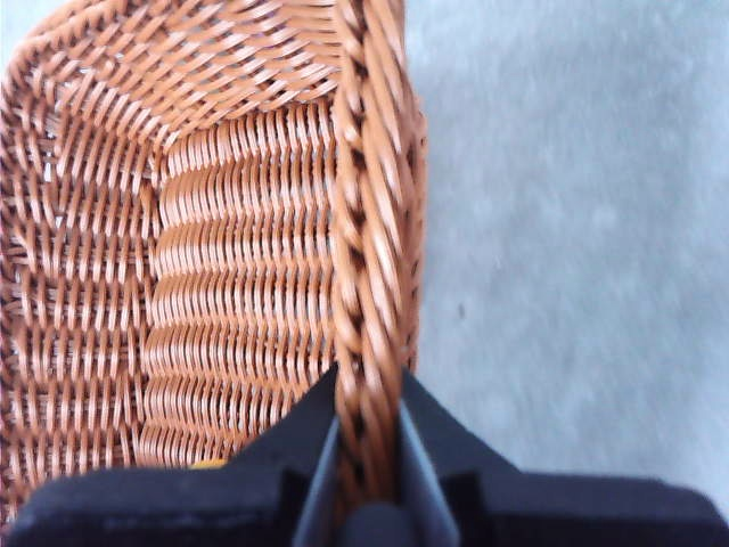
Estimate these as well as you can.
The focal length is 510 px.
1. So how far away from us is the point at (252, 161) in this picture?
Maybe 21.9 cm.
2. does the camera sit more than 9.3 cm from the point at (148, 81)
Yes
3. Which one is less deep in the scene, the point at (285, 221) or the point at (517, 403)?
Closer: the point at (285, 221)
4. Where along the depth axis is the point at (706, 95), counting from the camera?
It's 24.5 cm away.
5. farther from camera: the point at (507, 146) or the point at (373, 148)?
the point at (507, 146)
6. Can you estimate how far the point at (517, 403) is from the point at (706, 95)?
My estimate is 17.3 cm.
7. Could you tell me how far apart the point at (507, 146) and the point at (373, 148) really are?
Looks like 20.2 cm.
